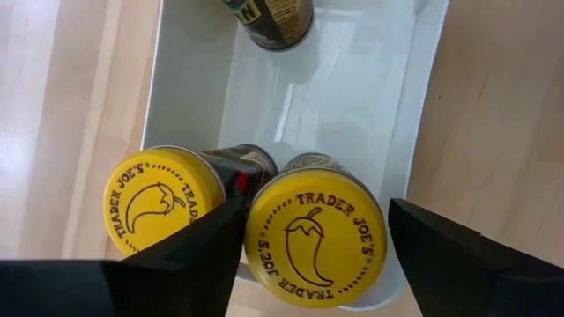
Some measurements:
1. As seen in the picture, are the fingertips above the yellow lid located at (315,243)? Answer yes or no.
Yes.
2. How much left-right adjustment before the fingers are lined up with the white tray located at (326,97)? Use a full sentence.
Measured sideways from the fingers, the position of the white tray is 0.019 m right.
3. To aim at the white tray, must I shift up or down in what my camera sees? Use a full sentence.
In image space, the end effector points at the white tray after moving up.
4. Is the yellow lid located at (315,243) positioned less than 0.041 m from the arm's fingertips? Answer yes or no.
yes
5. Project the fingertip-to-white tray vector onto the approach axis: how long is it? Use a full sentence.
Along the tool axis, the white tray sits beyond the tool tip by 0.108 m.
